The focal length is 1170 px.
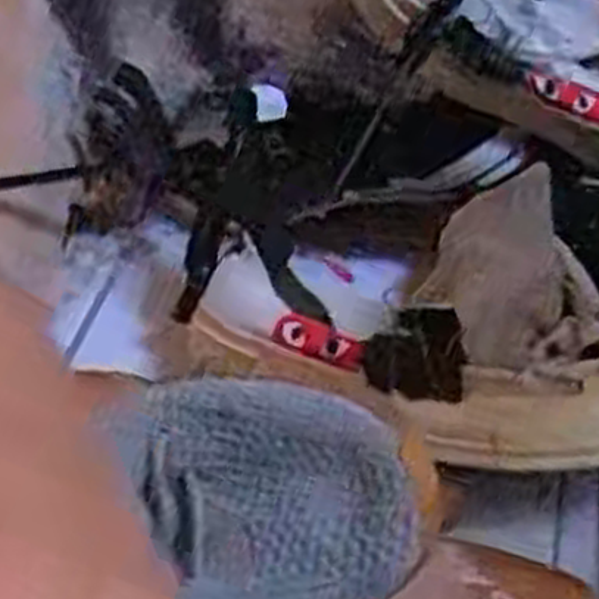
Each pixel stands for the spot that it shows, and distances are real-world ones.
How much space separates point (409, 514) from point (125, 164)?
44.4 centimetres

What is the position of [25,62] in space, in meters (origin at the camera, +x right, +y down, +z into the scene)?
(-0.170, -0.147, 0.733)

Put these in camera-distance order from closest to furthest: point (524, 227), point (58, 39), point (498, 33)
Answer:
point (524, 227) → point (498, 33) → point (58, 39)

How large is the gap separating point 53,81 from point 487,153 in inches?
11.38

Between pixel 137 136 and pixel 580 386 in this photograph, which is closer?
pixel 580 386

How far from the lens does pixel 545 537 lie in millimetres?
572

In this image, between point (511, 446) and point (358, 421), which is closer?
point (358, 421)

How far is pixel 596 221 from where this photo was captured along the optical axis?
71.7 cm

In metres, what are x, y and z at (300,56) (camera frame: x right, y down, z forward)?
(0.001, -0.182, 0.882)

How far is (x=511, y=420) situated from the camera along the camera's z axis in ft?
1.794

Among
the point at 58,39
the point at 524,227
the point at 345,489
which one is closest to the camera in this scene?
the point at 345,489

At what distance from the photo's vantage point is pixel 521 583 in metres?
0.520

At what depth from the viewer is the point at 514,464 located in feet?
1.814

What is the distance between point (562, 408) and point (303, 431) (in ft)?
0.506

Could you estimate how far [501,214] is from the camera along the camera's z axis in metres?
0.539

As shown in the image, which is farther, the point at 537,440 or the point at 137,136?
the point at 137,136

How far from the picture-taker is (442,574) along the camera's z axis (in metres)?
0.512

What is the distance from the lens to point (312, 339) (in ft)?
1.970

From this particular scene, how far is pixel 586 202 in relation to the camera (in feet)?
2.329

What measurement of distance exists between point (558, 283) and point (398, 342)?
83 mm

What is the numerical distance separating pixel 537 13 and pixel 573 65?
36mm

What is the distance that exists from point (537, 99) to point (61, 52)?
0.320 meters

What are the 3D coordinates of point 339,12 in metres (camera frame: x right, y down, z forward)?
(0.029, -0.206, 0.847)
